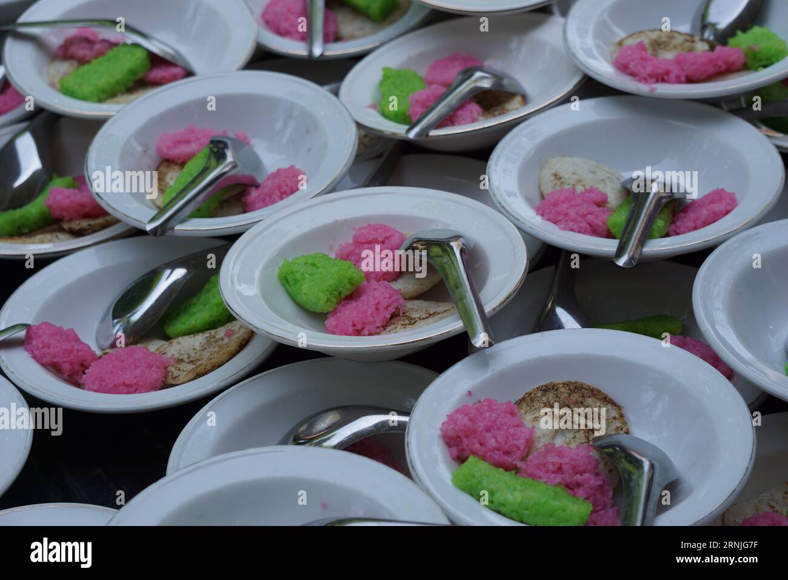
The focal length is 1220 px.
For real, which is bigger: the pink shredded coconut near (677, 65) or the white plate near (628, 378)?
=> The white plate is bigger.
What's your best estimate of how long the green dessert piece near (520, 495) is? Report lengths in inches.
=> Somewhere around 2.6 inches.
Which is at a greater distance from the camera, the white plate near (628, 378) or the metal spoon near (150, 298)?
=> The metal spoon, it's more distant.
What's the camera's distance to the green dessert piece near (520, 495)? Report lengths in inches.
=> Somewhere near 22.1 inches.
